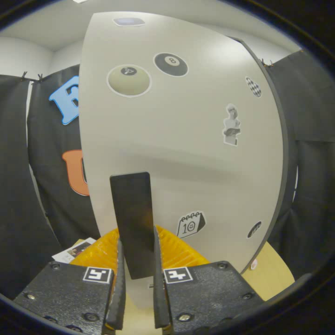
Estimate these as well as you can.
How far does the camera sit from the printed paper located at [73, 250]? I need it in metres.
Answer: Maybe 0.523m.
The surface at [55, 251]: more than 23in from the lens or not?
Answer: yes
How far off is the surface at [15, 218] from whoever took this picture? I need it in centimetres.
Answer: Somewhere near 53.4cm.
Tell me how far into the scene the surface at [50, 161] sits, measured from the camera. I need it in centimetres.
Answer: About 75.4cm from the camera.
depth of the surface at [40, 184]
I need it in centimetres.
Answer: I'd say 75.5cm.
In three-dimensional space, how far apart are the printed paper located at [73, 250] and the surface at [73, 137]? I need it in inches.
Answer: Roughly 28.7in in a straight line.
